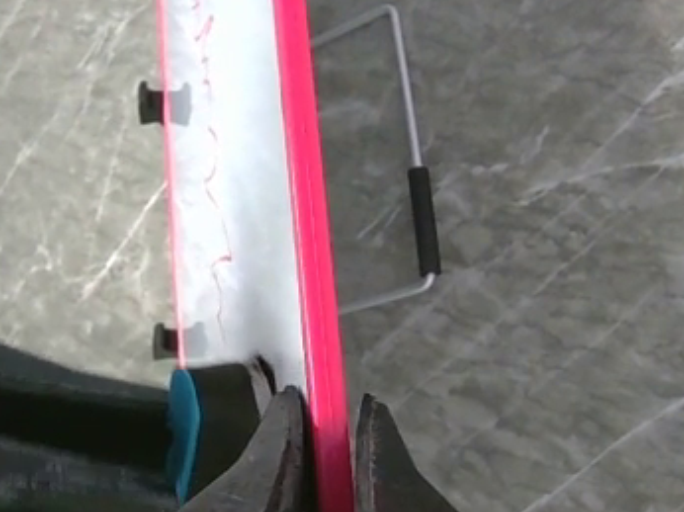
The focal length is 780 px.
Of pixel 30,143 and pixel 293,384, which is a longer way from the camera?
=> pixel 30,143
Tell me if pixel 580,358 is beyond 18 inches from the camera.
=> No
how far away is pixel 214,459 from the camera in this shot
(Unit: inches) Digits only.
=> 6
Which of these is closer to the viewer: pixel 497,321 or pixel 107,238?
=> pixel 497,321
